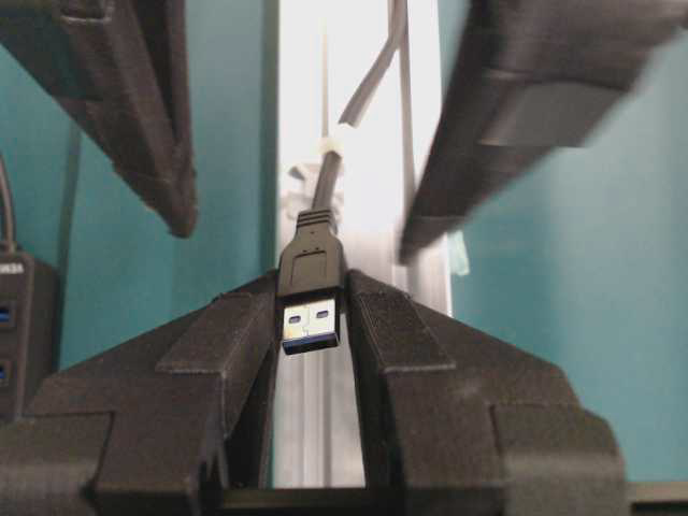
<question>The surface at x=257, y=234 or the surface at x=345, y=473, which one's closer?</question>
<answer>the surface at x=345, y=473</answer>
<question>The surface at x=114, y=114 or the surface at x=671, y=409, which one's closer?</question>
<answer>the surface at x=114, y=114</answer>
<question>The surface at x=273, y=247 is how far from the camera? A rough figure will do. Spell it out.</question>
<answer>twenty-six centimetres</answer>
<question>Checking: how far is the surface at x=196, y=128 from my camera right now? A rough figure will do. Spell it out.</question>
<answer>twenty-eight centimetres</answer>
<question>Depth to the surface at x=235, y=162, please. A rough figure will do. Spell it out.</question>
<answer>twenty-seven centimetres</answer>
